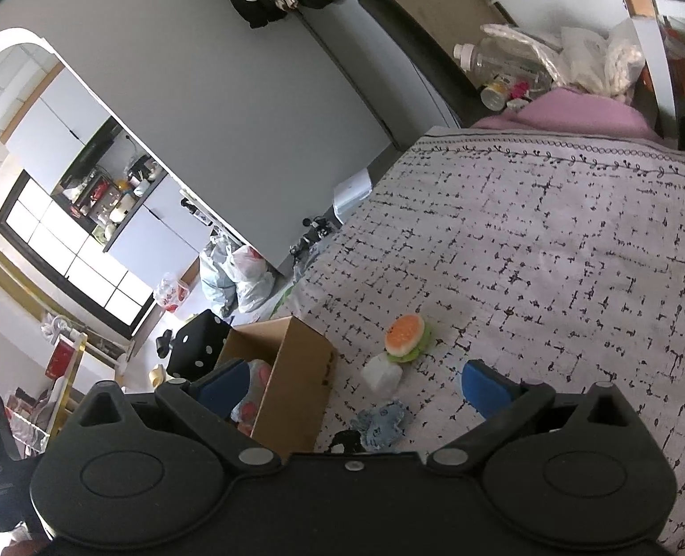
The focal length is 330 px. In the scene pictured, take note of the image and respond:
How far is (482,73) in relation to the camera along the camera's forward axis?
587 mm

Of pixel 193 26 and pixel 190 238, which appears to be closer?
pixel 193 26

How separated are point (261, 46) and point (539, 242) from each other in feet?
4.669

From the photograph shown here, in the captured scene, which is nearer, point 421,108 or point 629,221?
point 629,221

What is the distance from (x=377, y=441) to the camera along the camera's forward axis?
30.0 centimetres

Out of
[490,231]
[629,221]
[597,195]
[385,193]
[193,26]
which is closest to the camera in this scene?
[629,221]

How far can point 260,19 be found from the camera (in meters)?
1.014

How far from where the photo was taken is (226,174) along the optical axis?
131.8 cm

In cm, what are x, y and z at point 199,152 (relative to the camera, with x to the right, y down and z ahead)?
(-60.3, -52.4, 122.8)

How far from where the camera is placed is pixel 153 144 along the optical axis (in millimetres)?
1117

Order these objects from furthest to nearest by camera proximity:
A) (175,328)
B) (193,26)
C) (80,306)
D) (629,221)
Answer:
(80,306), (175,328), (193,26), (629,221)

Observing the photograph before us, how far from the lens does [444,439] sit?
0.903 ft

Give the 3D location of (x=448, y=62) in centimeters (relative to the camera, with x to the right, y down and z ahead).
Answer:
(22.9, -47.9, 59.4)

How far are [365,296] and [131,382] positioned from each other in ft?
8.356

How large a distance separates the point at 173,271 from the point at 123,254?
449mm

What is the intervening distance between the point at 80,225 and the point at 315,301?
2823 mm

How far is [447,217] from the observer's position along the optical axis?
1.533 ft

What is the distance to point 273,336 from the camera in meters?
0.461

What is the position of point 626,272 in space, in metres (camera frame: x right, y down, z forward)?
(0.285, -0.006, 0.242)

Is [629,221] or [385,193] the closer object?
[629,221]

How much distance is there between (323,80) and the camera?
137.8cm

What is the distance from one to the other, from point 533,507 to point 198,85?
4.968ft

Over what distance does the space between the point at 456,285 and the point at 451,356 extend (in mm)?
98
